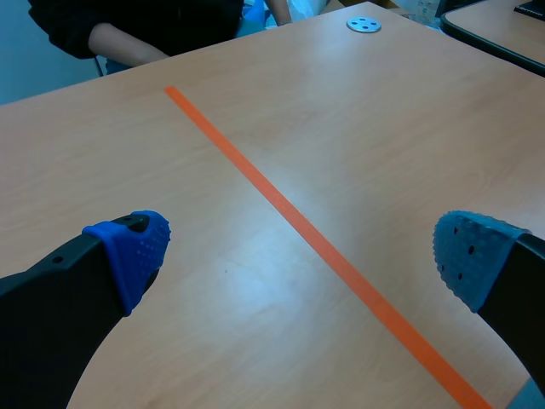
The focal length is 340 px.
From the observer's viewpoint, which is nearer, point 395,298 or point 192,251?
point 395,298

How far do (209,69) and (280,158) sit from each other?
0.268 meters

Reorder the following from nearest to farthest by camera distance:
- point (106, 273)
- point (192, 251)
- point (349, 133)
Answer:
point (106, 273) → point (192, 251) → point (349, 133)

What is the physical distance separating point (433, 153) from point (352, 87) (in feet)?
0.635

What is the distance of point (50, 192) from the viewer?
0.406m

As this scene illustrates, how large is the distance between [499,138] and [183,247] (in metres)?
0.484

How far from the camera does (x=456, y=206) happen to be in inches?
16.20

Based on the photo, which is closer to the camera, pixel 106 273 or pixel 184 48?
pixel 106 273

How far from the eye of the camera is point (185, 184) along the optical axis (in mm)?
422

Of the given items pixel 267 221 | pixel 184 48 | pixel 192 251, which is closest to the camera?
pixel 192 251

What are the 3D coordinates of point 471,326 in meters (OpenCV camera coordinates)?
(0.187, 0.110, 0.316)

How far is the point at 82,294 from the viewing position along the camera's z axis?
2.93 inches

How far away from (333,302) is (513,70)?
2.038 ft

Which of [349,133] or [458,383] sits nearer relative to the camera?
[458,383]

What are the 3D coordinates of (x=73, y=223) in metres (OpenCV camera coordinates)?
(-0.230, 0.014, 0.378)

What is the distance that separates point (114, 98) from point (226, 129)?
202 mm

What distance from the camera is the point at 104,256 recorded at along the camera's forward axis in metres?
0.082

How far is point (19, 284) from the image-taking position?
6.0 centimetres

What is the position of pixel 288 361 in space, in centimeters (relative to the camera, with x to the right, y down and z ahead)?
(1.1, 13.1, 29.1)

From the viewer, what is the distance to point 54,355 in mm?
67

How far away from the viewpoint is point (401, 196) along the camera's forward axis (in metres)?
0.420

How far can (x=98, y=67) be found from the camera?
38.94 inches

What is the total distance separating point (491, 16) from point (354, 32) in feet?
1.234
